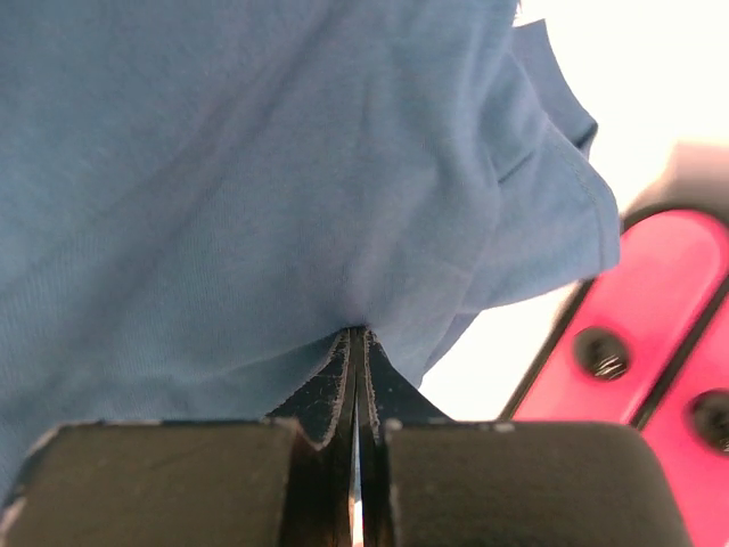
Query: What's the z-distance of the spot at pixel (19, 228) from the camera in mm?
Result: The depth is 104 mm.
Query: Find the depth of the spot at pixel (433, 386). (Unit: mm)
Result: I'd estimate 212 mm.
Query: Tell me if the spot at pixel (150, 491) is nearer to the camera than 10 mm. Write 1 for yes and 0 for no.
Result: 0
